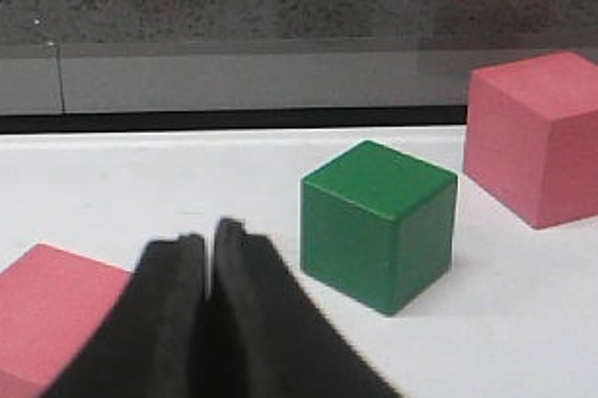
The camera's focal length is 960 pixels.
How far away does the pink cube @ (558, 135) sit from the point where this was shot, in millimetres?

440 mm

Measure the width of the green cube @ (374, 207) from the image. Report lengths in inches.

2.8 in

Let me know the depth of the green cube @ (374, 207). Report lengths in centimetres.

39.2 cm

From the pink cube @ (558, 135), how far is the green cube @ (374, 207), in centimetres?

10.7 cm

